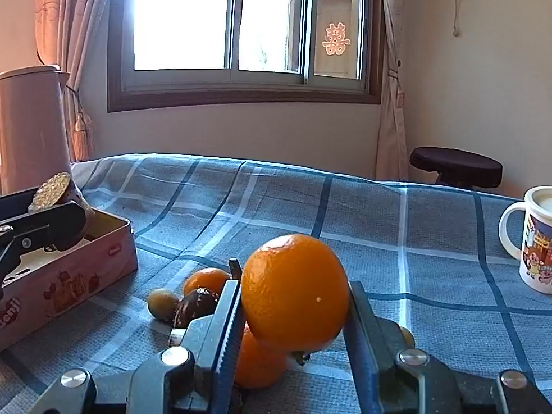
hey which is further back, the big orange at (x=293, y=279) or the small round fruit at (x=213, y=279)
the small round fruit

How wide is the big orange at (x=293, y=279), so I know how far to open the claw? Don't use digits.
thirty-two millimetres

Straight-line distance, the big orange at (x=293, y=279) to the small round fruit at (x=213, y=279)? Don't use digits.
one hundred eighty-six millimetres

